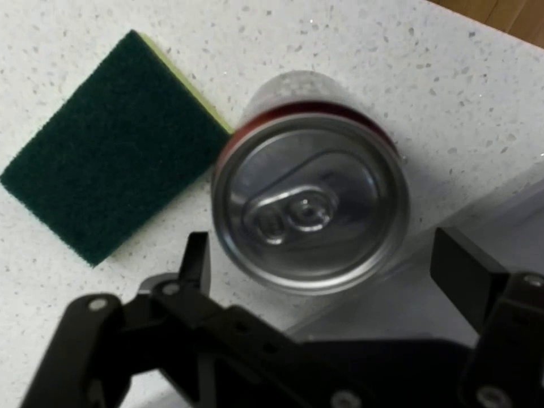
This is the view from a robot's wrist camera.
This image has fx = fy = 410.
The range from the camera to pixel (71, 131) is 7.7 inches.
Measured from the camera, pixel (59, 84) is 8.1 inches away.
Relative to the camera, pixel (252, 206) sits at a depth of 4.5 inches.
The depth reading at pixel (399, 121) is 8.2 inches.
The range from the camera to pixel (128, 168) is 8.0 inches.
